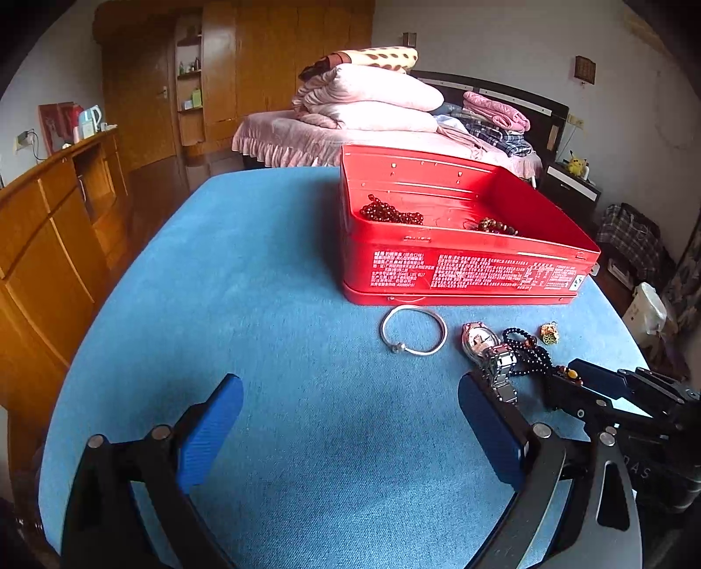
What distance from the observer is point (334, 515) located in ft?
0.320

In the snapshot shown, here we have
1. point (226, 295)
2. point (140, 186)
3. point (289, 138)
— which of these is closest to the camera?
point (226, 295)

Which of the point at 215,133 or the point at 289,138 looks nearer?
the point at 289,138

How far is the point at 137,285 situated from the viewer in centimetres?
20.0

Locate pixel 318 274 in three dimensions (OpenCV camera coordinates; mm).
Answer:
(-27, -20, 222)

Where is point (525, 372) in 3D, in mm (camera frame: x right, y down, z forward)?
(124, 52, 156)

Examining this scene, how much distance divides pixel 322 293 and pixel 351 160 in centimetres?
21.7

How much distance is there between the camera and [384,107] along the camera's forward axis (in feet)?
3.224

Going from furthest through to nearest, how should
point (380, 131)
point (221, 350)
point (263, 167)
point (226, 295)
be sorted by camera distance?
point (263, 167), point (380, 131), point (226, 295), point (221, 350)

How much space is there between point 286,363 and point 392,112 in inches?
49.58

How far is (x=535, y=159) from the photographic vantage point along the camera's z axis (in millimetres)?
1549

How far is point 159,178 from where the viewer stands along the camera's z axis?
2.033 metres

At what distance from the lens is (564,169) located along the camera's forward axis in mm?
1408

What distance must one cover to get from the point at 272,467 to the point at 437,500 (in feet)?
0.283

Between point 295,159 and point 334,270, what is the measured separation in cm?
114.8

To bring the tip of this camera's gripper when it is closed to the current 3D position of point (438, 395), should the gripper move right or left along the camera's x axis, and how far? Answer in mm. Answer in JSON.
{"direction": "right", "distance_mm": 53}

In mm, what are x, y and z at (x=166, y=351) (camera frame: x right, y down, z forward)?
(-130, 38, 156)

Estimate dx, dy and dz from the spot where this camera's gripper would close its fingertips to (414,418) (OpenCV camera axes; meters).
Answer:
(0.036, 0.033, 0.008)

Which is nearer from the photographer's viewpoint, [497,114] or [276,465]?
[276,465]

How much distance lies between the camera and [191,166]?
7.633 feet

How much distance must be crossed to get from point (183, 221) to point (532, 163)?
224.4cm

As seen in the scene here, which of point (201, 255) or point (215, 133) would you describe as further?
point (215, 133)

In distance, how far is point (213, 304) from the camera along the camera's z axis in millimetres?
191

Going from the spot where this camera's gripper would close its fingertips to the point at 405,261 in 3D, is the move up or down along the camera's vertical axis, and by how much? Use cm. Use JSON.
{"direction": "up", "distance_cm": 5.9}

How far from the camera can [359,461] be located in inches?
4.71

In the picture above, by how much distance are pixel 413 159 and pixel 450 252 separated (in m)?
0.228

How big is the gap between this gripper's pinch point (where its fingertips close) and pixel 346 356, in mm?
37
